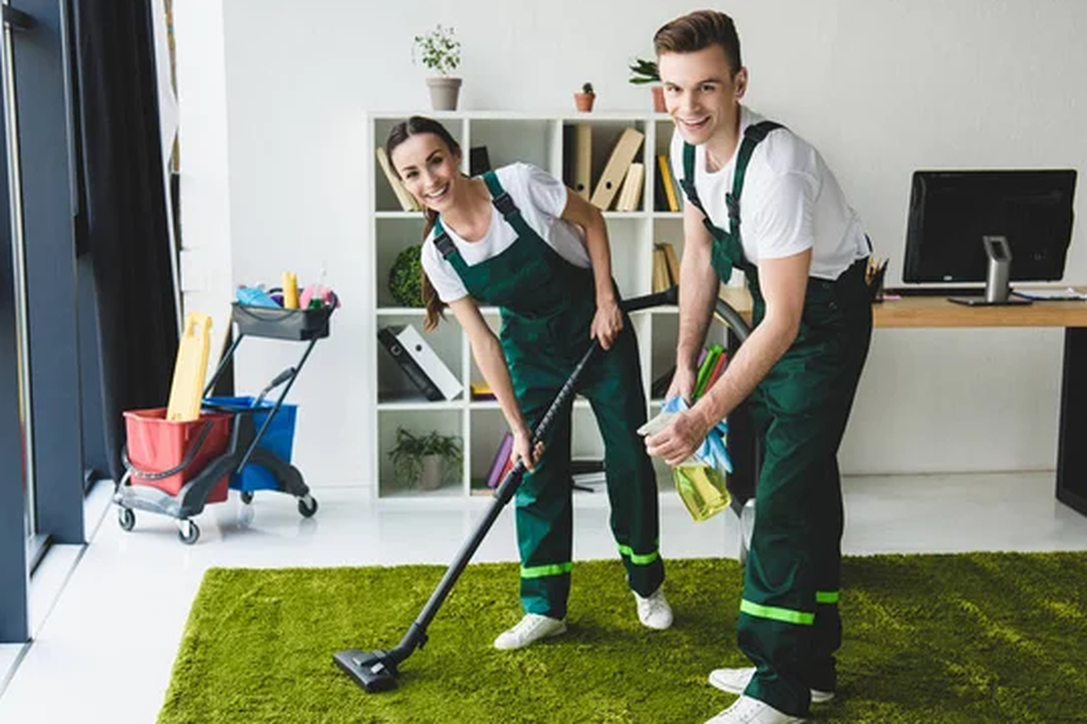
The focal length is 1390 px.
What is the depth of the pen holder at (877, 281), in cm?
329.5
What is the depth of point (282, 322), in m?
4.660
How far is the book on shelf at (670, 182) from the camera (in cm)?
518.0
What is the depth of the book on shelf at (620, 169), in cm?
511.3
